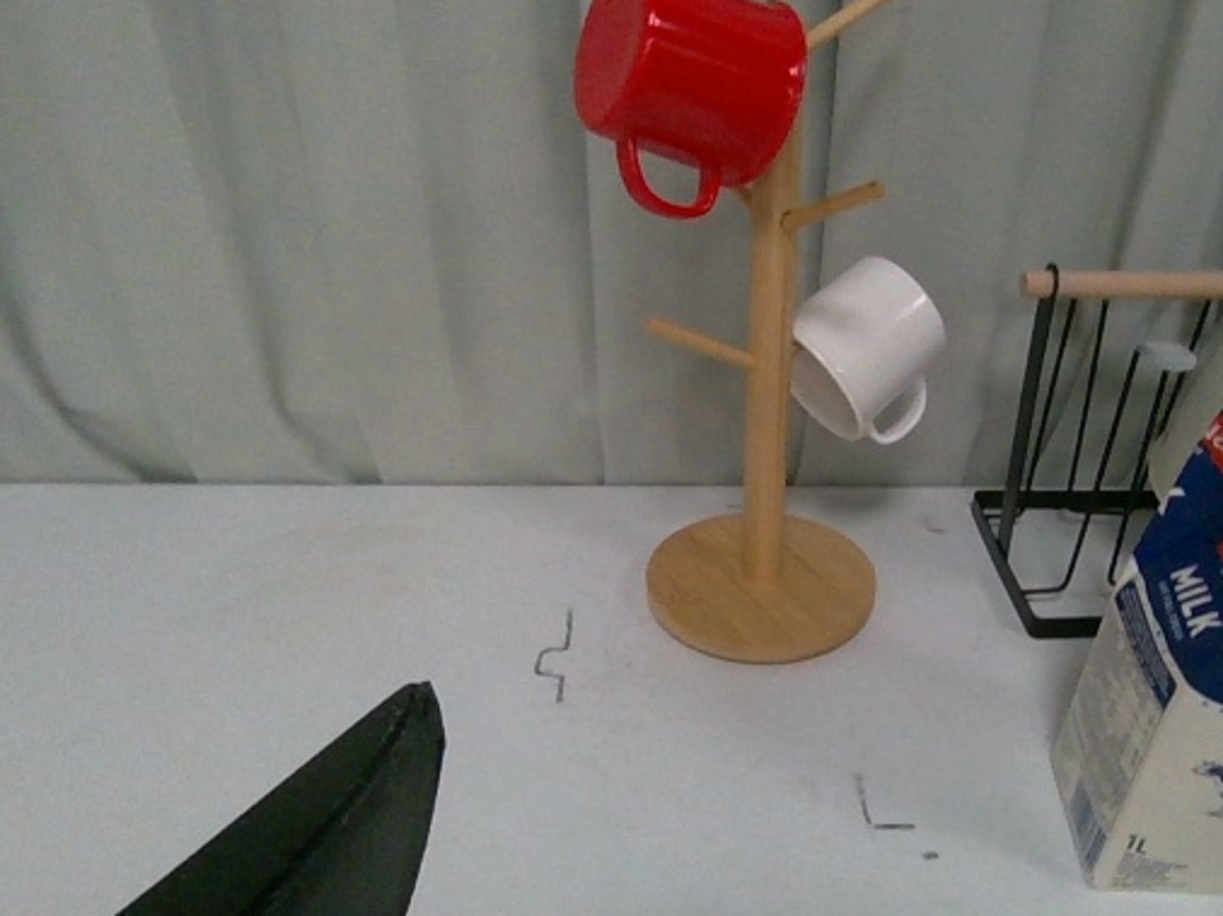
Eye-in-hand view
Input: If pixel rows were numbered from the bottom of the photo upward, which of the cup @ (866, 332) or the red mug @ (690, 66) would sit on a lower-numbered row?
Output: the cup
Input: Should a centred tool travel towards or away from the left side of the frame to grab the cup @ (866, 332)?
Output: away from
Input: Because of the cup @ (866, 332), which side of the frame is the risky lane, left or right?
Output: right
